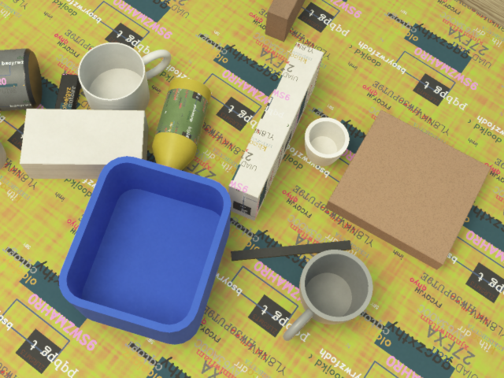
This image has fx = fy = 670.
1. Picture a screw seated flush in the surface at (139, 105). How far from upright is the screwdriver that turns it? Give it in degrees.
89
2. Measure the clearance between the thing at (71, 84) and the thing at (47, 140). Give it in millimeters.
13
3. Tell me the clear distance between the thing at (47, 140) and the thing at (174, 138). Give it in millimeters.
9
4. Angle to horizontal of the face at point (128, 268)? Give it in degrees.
0
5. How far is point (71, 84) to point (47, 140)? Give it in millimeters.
97
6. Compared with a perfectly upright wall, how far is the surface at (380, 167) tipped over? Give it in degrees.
90
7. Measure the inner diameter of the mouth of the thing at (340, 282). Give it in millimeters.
70
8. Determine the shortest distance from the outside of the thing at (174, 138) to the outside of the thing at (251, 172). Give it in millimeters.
62
